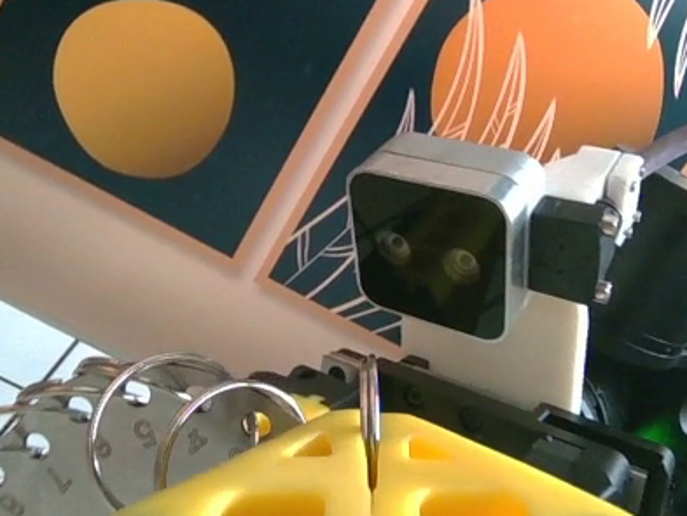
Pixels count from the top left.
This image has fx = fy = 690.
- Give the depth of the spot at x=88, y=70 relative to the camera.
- Approximately 66 centimetres
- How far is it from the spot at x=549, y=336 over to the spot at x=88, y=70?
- Approximately 60 centimetres
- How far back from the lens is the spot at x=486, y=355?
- Approximately 19 centimetres
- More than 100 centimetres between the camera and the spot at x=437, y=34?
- No
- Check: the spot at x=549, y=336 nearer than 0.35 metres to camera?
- Yes
